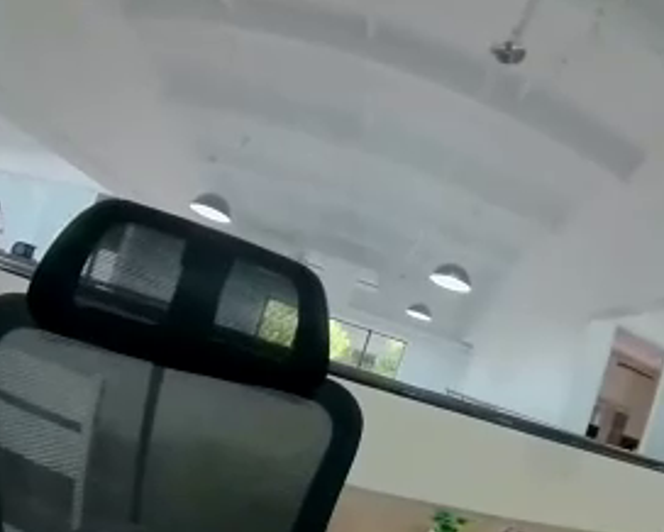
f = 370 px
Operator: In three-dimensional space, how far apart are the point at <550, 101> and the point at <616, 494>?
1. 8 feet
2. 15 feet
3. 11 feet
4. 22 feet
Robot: 3. 11 feet
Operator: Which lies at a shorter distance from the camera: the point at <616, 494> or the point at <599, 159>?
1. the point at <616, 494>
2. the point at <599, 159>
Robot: 1. the point at <616, 494>
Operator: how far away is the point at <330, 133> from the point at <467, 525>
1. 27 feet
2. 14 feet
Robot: 2. 14 feet
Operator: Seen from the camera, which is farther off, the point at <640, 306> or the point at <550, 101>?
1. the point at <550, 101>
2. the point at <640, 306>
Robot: 1. the point at <550, 101>
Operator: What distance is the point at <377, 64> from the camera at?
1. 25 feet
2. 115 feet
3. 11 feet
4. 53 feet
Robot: 3. 11 feet
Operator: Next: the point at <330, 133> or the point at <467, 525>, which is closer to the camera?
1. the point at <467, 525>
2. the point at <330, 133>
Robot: 1. the point at <467, 525>
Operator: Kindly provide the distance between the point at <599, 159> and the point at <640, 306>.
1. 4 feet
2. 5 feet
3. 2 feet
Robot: 2. 5 feet
